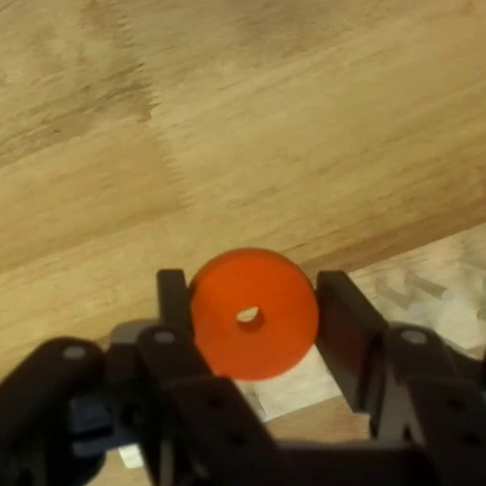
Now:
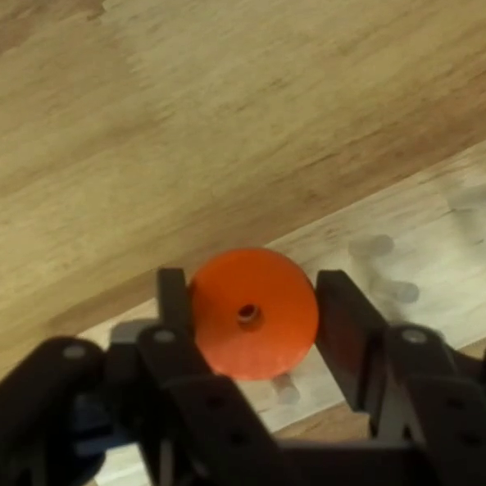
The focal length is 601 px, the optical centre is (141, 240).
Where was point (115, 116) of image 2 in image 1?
[152, 199]
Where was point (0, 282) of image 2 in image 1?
[56, 312]
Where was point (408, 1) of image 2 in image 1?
[370, 141]
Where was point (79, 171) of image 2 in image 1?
[121, 237]
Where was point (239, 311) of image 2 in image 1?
moved
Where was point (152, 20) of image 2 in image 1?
[187, 129]
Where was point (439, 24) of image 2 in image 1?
[388, 161]
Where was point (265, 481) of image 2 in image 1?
on the gripper
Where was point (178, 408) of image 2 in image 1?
on the gripper
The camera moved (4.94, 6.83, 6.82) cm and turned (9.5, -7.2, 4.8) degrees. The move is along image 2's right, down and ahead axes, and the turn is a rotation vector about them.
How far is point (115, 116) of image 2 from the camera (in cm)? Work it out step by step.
Match in image 1: (152, 199)
Lens distortion: small
With the camera's turn undone = (152, 199) rotated by (-9.5, 7.2, -4.8) degrees = (229, 295)
Parallax in y = 295 - 116 = 179 px
Pixels from centre = 295 - 240 = 55 px
Depth = (focal length * move down - pixels from centre * move ahead) / parallax = (601 * 6.83 - 55 * 6.82) / 179 = (4104.83 - 375.1) / 179 = 3729.73 / 179 = 20.8 cm
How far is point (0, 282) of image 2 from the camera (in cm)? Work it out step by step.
Match in image 1: (56, 312)
Lens distortion: small
With the camera's turn undone = (56, 312) rotated by (-9.5, 7.2, -4.8) degrees = (141, 419)
Parallax in x = 141 - 0 = 141 px
Pixels from centre = 141 - 141 = 0 px
Depth = (focal length * move right - pixels from centre * move ahead) / parallax = (601 * 4.94 - 0 * 6.82) / 141 = (2968.94 - 0) / 141 = 2968.94 / 141 = 21.1 cm
